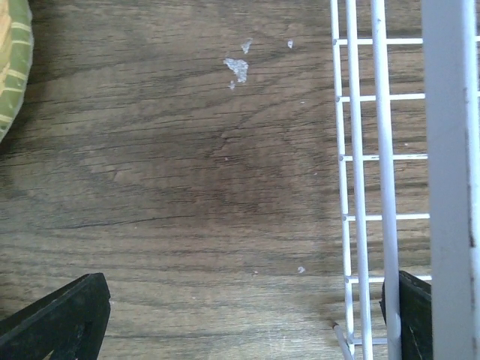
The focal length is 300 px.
Hand cam up/down from the gripper axis for the woven plate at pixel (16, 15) = up
the woven plate ahead of fingertips along the approach axis (cm) = 8.4
the woven plate L-R distance from jaws (cm) = left 10.7
